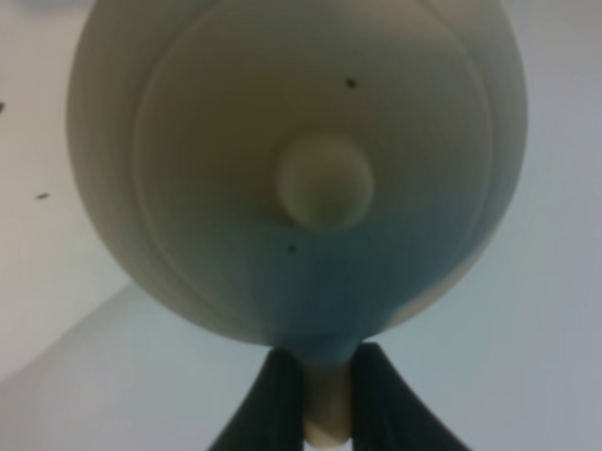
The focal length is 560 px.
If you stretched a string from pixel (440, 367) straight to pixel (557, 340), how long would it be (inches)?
2.9 inches

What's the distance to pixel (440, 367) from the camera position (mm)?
367 millimeters

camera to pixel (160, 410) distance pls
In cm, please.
39.1 centimeters

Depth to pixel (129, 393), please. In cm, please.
39.1 centimeters

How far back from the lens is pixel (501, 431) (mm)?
374 millimeters

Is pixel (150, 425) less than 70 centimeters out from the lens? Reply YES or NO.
YES

